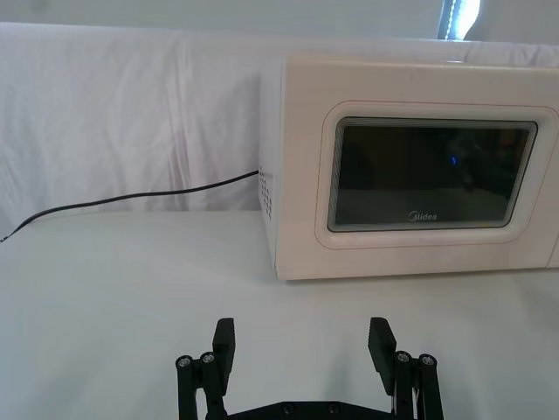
The distance from the camera to the surface at (214, 203) comes out to 68 cm.
Of the surface at (460, 232) and the surface at (161, 241), the camera is closer to the surface at (460, 232).
From the surface at (446, 78) to the surface at (460, 232) it is 18 cm.
Between the surface at (10, 117) and the surface at (545, 276), the one more in the foreground is the surface at (545, 276).
The distance from the camera to the surface at (446, 78) comes out to 33 cm.
The z-distance from the camera to the surface at (195, 100) is 61 cm.
The estimated distance from the surface at (10, 117) to the surface at (195, 100) is 31 cm.
A string stretched from the surface at (545, 276) to the surface at (214, 203) would measure 54 cm.
